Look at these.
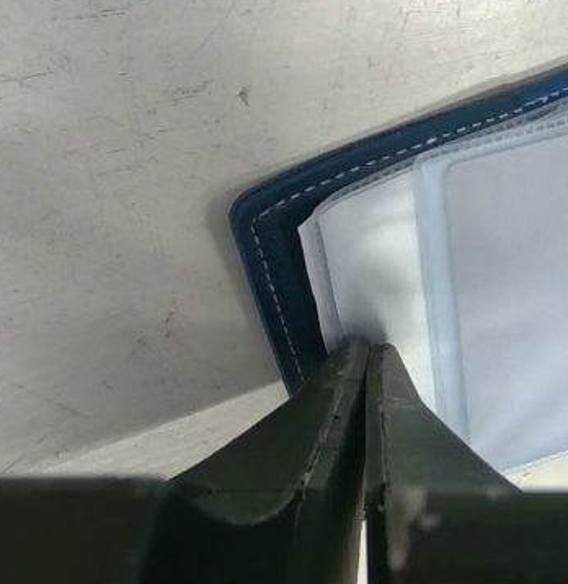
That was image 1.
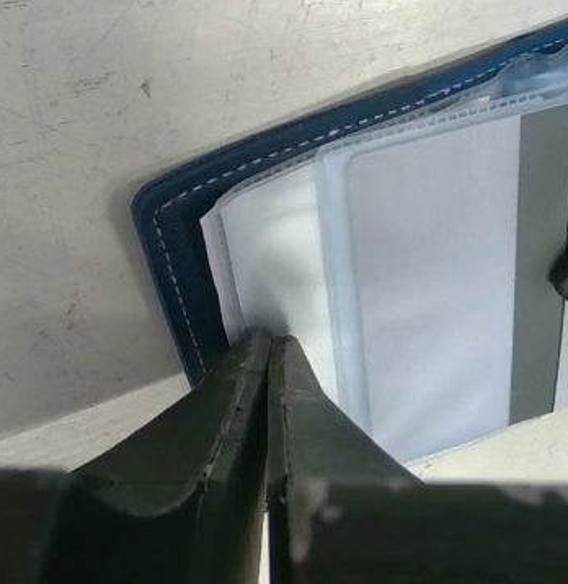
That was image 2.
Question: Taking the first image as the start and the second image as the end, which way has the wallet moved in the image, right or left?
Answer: Left

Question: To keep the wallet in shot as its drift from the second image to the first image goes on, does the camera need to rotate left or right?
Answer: Right

